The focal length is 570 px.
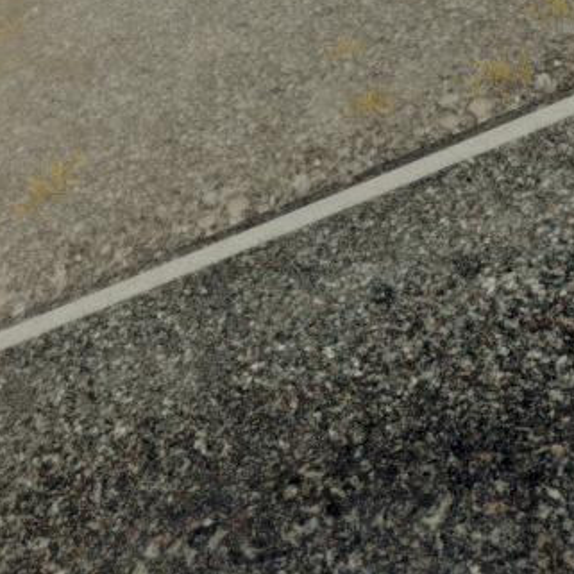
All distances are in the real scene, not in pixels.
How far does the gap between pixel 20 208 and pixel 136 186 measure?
996 mm

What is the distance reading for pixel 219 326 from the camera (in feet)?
12.5

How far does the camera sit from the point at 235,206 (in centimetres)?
440

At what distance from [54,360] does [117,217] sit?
4.11 feet

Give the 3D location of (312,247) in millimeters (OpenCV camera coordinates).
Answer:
(188, -270, 3852)

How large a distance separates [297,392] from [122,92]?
140 inches

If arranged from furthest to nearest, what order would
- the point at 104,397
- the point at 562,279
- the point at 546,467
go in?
the point at 104,397
the point at 562,279
the point at 546,467

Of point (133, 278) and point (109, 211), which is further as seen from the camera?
point (109, 211)

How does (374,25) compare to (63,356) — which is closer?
(63,356)

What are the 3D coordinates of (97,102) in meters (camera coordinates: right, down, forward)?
(-1.71, -1.71, 5.51)

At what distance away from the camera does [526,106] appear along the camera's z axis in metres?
3.91

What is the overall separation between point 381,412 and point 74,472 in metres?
1.87

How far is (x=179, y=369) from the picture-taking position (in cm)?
374

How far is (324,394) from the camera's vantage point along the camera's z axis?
3326mm

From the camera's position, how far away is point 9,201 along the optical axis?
5.26 meters

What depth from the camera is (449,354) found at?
3.17 m

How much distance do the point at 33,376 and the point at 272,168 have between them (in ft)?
7.24

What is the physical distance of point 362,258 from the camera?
3674 millimetres

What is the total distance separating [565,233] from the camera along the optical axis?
10.7ft

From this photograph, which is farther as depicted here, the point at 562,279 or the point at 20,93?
the point at 20,93

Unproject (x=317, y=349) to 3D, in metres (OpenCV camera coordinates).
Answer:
(0.20, 0.37, 3.47)

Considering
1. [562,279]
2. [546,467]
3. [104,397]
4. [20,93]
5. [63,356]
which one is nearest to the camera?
[546,467]

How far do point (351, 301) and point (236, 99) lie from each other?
2370mm
